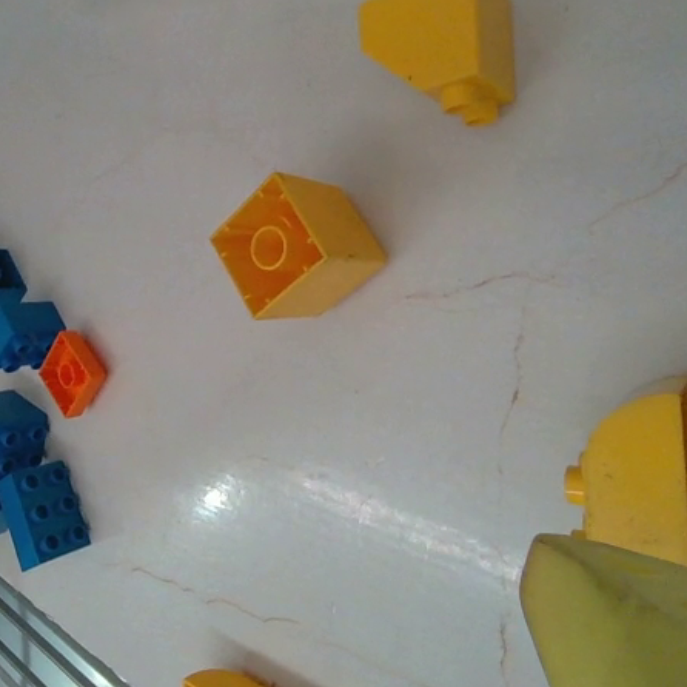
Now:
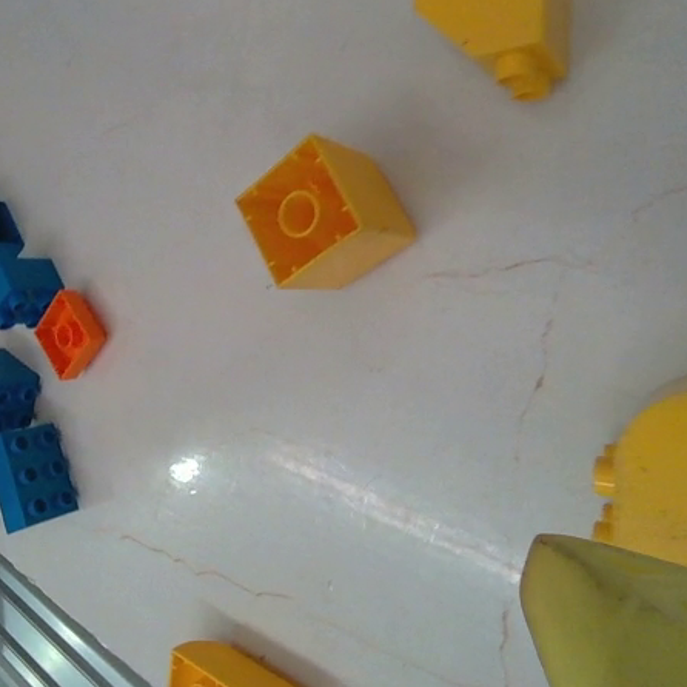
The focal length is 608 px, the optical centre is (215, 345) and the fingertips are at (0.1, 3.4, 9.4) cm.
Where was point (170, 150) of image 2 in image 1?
[154, 191]
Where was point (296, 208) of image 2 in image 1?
[266, 243]
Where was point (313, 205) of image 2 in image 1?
[281, 239]
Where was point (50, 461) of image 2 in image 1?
[60, 497]
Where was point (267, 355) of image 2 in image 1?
[256, 383]
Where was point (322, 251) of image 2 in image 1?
[292, 282]
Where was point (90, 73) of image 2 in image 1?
[79, 123]
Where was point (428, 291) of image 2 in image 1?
[403, 313]
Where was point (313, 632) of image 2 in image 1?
[320, 656]
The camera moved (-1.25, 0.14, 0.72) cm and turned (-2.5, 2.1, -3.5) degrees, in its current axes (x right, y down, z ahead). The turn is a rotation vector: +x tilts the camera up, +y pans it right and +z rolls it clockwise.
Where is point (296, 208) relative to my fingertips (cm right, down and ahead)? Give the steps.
In image 1: (266, 243)
Lens distortion: small
Without the rotation = (266, 243) rotated by (2.5, -2.1, 3.5) degrees = (251, 218)
Disparity in x = 251 − 296 = -45 px
Pixels from centre = 251 − 215 = 36 px
Depth = (focal length × move right − pixels from centre × move ahead) / disparity = (608 × (-1.25) − 36 × 0.72) / (-45) = (-760 − 25.92) / (-45) = -785.92 / (-45) = 17.5 cm
Right of the camera = (x − centre x) × depth / focal length = (296 − 215) × 17.5 / 608 = 2.3 cm
Down from the camera = (y − centre y) × depth / focal length = (208 − 345) × 17.5 / 608 = -3.9 cm
From the fingertips = (right, down, depth) − fingertips = (2.3, -3.9, 17.5) − (0.1, 3.4, 9.4) = (2.2, -7.3, 8.1) cm
Between the fingers? no
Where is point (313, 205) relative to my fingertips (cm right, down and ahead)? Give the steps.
In image 1: (281, 239)
Lens distortion: small
Without the rotation = (281, 239) rotated by (2.5, -2.1, 3.5) degrees = (266, 215)
Disparity in x = 266 − 313 = -47 px
Pixels from centre = 266 − 215 = 51 px
Depth = (focal length × move right − pixels from centre × move ahead) / disparity = (608 × (-1.25) − 51 × 0.72) / (-47) = (-760 − 36.72) / (-47) = -796.72 / (-47) = 17.0 cm
Right of the camera = (x − centre x) × depth / focal length = (313 − 215) × 17.0 / 608 = 2.7 cm
Down from the camera = (y − centre y) × depth / focal length = (205 − 345) × 17.0 / 608 = -3.9 cm
From the fingertips = (right, down, depth) − fingertips = (2.7, -3.9, 17.0) − (0.1, 3.4, 9.4) = (2.6, -7.3, 7.6) cm
Between the fingers? no
